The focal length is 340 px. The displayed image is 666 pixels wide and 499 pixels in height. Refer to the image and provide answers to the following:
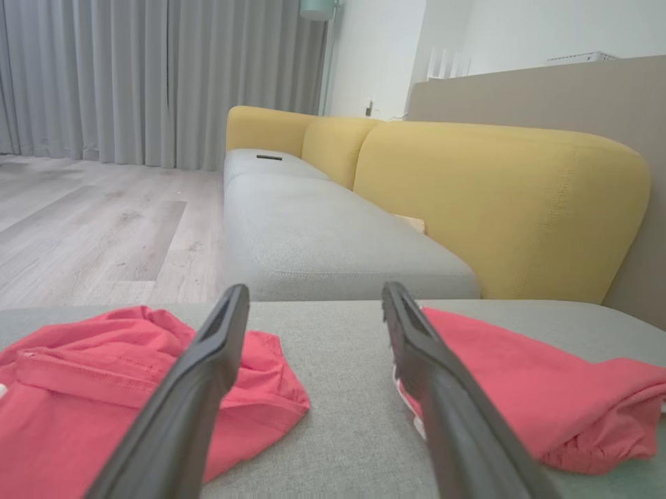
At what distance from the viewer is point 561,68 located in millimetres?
1053

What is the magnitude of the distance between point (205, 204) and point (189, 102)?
5.295 feet

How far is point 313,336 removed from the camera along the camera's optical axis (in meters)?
0.39

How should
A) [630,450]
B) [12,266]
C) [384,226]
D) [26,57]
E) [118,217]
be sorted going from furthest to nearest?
[26,57], [118,217], [12,266], [384,226], [630,450]

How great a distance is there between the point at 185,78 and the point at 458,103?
9.046 ft

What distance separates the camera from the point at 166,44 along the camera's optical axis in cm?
304.1

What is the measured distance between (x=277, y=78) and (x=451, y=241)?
311.1 centimetres

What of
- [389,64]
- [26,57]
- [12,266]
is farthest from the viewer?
[26,57]

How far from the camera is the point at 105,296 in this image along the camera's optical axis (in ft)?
3.41

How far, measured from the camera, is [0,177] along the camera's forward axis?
7.166 ft

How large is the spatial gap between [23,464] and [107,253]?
1.39 m

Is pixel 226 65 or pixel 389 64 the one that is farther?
pixel 226 65

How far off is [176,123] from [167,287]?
271.5cm

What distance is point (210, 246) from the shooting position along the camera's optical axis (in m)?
1.57

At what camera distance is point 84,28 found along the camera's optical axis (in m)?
2.82

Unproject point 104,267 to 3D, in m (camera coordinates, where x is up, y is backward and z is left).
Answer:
(-0.066, -1.227, 0.869)

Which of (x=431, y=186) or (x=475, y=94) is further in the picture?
(x=475, y=94)

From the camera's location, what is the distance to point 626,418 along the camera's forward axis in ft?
0.90

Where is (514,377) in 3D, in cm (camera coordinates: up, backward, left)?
(-11.8, -31.2, -16.6)

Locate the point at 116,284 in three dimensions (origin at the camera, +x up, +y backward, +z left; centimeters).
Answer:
(-12.0, -111.8, 75.0)

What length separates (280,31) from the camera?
10.845ft

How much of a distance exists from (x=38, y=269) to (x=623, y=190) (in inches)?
68.23

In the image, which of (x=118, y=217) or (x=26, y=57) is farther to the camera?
(x=26, y=57)
